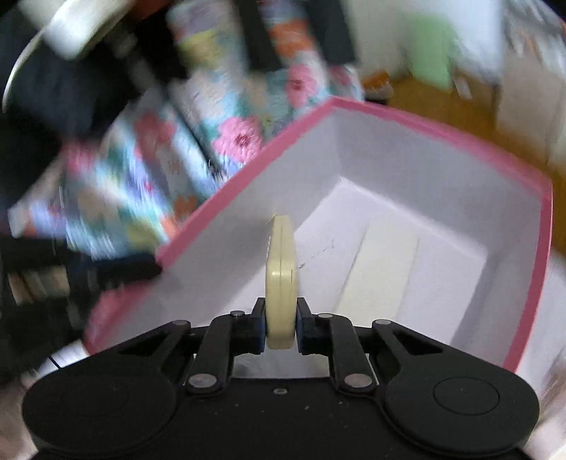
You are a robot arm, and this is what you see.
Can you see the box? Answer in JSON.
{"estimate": true}

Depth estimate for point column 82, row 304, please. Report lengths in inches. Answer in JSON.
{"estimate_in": 4.2}

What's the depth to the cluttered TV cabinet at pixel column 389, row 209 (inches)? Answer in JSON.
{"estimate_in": null}

